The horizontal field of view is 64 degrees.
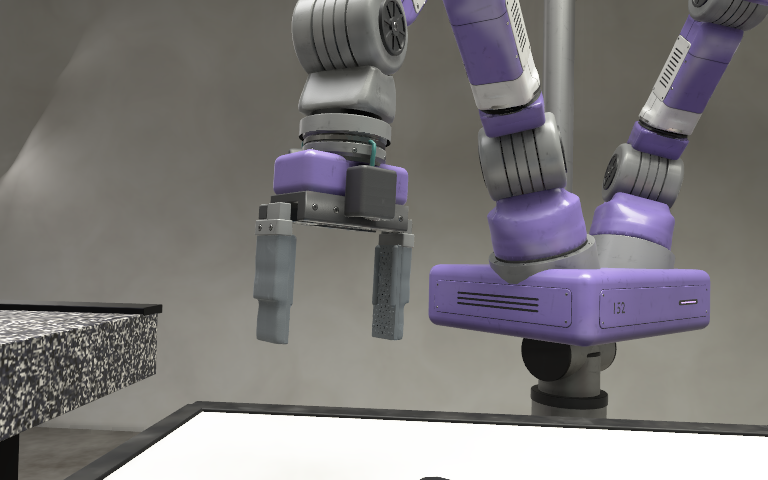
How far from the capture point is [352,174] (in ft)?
1.416

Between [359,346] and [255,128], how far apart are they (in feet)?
3.987

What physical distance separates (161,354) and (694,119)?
2793 millimetres

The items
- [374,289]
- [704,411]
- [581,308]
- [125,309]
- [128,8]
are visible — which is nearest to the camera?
[374,289]

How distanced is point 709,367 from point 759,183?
0.901 meters

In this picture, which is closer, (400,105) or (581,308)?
(581,308)

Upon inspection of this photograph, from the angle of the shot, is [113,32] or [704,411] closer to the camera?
[704,411]

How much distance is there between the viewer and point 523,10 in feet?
9.908

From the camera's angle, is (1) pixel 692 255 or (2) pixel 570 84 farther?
(1) pixel 692 255

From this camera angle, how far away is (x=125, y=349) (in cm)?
105.7

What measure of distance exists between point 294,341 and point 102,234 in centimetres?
114.1

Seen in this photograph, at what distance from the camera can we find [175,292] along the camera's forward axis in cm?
313.6

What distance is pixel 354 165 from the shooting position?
444 millimetres

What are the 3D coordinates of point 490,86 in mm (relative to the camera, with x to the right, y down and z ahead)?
(136, -196, 785)

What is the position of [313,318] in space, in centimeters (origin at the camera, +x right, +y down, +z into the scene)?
(-35.2, 39.2, 307.5)

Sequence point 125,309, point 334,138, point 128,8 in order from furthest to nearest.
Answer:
1. point 128,8
2. point 125,309
3. point 334,138

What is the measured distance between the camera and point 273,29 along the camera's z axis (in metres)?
3.122

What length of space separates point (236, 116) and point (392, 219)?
9.378 ft

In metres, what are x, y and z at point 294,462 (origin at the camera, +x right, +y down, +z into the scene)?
(-0.077, 0.192, 0.532)

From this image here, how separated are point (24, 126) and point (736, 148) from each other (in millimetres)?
3568

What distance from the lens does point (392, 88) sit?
0.471 m

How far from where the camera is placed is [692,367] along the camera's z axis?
2919 millimetres

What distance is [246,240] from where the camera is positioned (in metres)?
3.111
